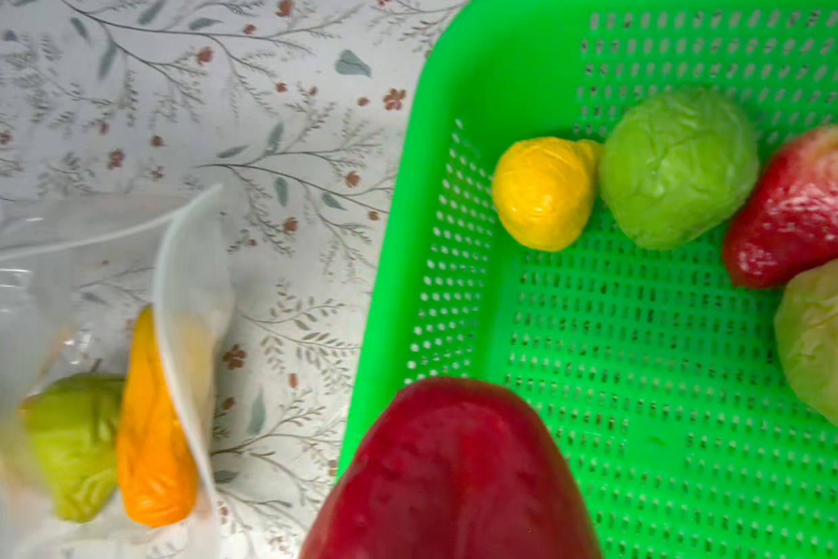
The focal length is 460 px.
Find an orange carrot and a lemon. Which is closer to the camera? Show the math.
Orange carrot: at (154, 426), depth ≈ 26.1 cm
Lemon: at (544, 192), depth ≈ 22.7 cm
Compare the depths: 22.7 < 26.1
Closer: lemon
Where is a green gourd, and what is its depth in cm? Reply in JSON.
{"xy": [73, 441], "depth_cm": 27.1}
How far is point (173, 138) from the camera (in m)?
0.358
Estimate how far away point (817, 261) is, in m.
0.213
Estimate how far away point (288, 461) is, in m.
0.293
